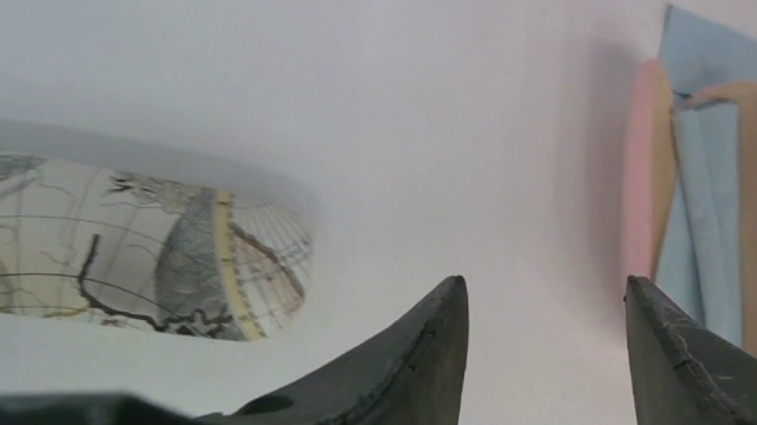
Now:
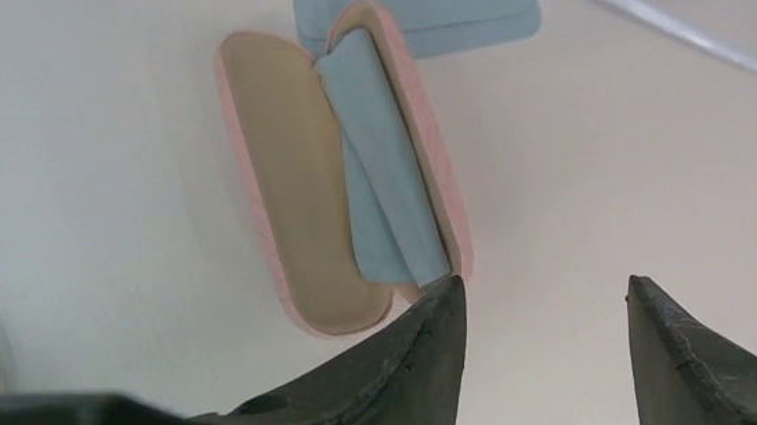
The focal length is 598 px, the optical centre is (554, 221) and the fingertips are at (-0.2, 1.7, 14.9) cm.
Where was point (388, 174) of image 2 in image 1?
[720, 239]
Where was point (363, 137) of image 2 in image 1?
[704, 196]
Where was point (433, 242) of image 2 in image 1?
[738, 316]
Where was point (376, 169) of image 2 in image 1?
[708, 229]
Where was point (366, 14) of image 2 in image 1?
[754, 97]
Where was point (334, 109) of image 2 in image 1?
[681, 160]
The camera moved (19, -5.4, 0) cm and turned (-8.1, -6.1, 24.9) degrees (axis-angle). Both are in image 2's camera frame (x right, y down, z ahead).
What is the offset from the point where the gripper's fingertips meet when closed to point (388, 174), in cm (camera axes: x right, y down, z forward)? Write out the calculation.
In image 1: (720, 239)
Lens distortion: small
Corrected for the turn = (720, 239) rotated by (8.1, 6.1, -24.9) degrees = (765, 66)
Parallax in x = 765 - 388 = 377 px
Pixels from centre = 765 - 554 = 211 px
Depth = (focal length * move right - pixels from centre * move ahead) / parallax = (598 * 19 - 211 * 0) / 377 = (11362 - 0) / 377 = 11362 / 377 = 30.1 cm
Right of the camera = (x - centre x) * depth / focal length = (388 - 554) * 30.1 / 598 = -8.4 cm
Down from the camera = (y - centre y) * depth / focal length = (174 - 221) * 30.1 / 598 = -2.4 cm
From the fingertips = (right, down, depth) - fingertips = (-8.4, -2.4, 30.1) - (-0.2, 1.7, 14.9) = (-8.2, -4.1, 15.2) cm
Between the fingers? no
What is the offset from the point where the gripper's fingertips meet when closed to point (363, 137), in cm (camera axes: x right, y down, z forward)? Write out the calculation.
In image 1: (704, 196)
Lens distortion: small
Corrected for the turn = (704, 196) rotated by (8.1, 6.1, -24.9) degrees = (731, 32)
Parallax in x = 731 - 363 = 368 px
Pixels from centre = 731 - 554 = 177 px
Depth = (focal length * move right - pixels from centre * move ahead) / parallax = (598 * 19 - 177 * 0) / 368 = (11362 - 0) / 368 = 11362 / 368 = 30.9 cm
Right of the camera = (x - centre x) * depth / focal length = (363 - 554) * 30.9 / 598 = -9.9 cm
Down from the camera = (y - centre y) * depth / focal length = (137 - 221) * 30.9 / 598 = -4.3 cm
From the fingertips = (right, down, depth) - fingertips = (-9.9, -4.3, 30.9) - (-0.2, 1.7, 14.9) = (-9.7, -6.0, 16.0) cm
Between the fingers? no
